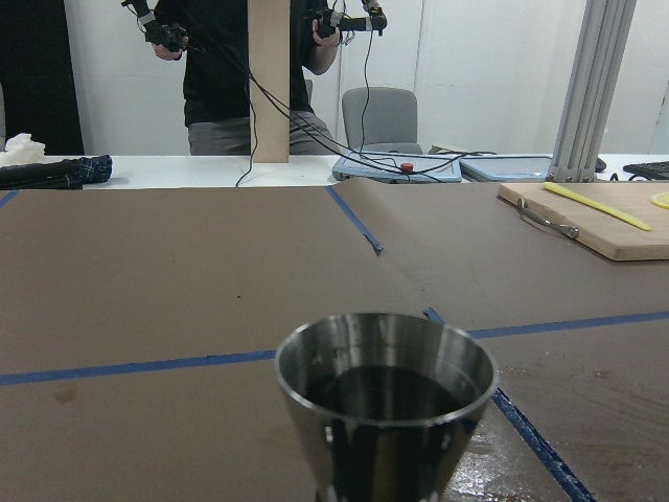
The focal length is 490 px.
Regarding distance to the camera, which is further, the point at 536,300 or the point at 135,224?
the point at 135,224

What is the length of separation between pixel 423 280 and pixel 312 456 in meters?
0.29

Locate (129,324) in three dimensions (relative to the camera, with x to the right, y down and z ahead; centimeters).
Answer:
(-14.7, 5.0, 34.6)

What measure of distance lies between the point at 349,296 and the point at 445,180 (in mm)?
746

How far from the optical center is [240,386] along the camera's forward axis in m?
0.29

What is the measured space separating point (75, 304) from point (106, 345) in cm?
6.8

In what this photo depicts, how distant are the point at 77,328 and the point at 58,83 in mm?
2115

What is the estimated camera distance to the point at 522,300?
1.332 ft

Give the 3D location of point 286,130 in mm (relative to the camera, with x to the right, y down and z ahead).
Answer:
(-123, -315, 1240)

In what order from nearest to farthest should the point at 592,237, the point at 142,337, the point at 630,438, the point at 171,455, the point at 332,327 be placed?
1. the point at 332,327
2. the point at 171,455
3. the point at 630,438
4. the point at 142,337
5. the point at 592,237

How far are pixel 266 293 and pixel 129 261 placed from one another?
0.14 metres

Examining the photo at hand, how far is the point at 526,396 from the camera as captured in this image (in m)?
0.29

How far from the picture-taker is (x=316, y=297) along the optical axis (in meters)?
0.40

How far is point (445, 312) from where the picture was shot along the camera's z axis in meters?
0.38

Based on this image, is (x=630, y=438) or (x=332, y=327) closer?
(x=332, y=327)

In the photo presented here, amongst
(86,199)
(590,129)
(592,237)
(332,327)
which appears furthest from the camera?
(590,129)

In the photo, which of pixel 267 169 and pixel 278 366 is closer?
pixel 278 366

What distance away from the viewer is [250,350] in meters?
0.32

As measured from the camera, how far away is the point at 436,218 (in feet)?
1.95

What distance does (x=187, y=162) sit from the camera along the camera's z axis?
1235 mm

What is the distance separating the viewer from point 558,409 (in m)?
0.28

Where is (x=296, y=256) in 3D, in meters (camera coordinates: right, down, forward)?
(-0.037, 0.003, 0.469)

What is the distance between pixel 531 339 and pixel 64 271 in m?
0.39
